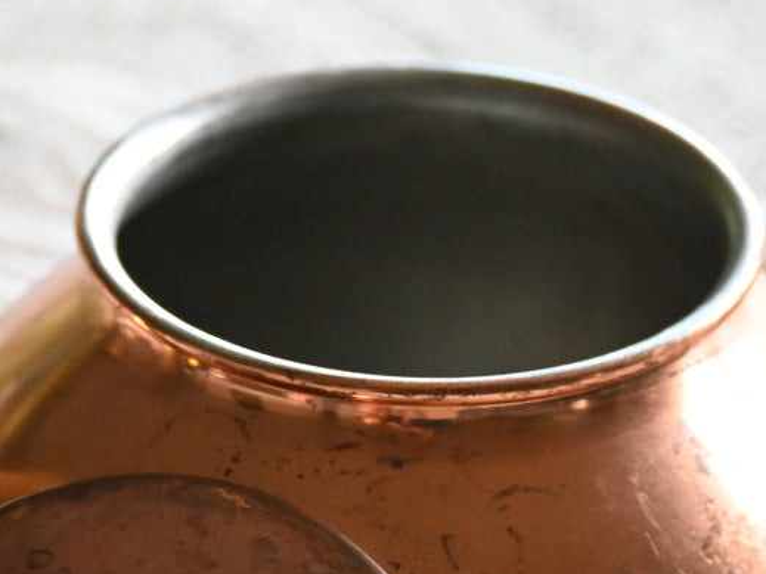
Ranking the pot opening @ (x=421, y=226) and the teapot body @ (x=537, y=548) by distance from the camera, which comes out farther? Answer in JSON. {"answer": "pot opening"}
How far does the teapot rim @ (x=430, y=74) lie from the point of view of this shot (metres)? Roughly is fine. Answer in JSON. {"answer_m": 0.49}
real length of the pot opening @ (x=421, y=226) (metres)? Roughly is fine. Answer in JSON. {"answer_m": 0.11}
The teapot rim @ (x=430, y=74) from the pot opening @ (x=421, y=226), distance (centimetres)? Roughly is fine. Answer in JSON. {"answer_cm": 3}
